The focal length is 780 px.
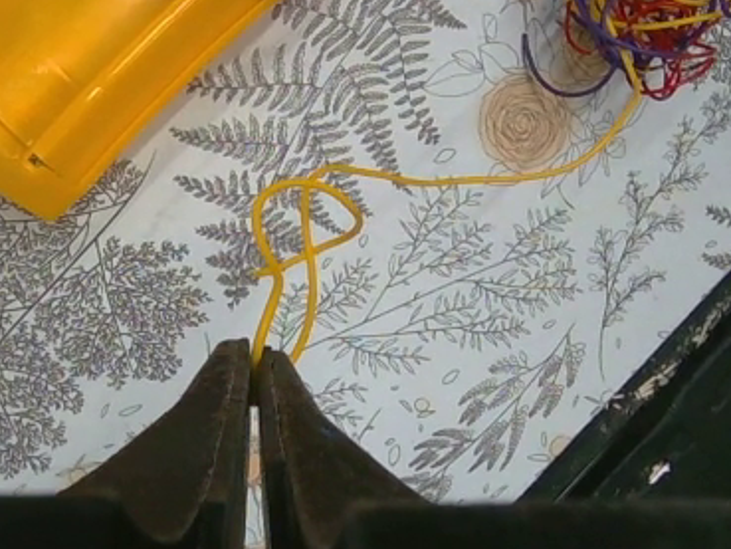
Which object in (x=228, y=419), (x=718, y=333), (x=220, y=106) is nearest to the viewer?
(x=228, y=419)

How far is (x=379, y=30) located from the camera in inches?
11.70

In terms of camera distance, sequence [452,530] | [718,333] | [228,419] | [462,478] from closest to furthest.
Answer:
1. [452,530]
2. [228,419]
3. [462,478]
4. [718,333]

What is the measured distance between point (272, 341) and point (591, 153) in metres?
0.150

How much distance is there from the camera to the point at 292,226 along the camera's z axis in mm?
298

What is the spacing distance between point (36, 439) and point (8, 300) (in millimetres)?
54

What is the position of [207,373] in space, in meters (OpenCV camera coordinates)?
(-0.025, 0.016, 0.123)

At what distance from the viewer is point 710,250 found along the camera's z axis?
0.351 meters

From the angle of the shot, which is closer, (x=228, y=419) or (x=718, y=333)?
(x=228, y=419)

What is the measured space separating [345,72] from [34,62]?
0.114 metres

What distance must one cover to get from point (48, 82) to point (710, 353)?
0.987ft

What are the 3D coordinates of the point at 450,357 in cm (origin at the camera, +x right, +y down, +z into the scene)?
(3.4, 3.4, 32.5)

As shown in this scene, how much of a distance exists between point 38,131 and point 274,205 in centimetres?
9.0

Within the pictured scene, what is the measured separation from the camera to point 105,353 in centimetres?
28.5

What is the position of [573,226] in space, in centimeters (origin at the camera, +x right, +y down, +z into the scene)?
(8.4, -1.9, 33.2)

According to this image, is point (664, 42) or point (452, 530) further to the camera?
point (664, 42)

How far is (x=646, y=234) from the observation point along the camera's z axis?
34.2cm

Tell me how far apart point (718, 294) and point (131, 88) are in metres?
0.264

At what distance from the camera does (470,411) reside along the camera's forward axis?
0.331m

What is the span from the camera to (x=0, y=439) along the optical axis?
27.8 centimetres

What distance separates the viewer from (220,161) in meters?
0.287

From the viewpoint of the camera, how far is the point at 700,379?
0.366 metres
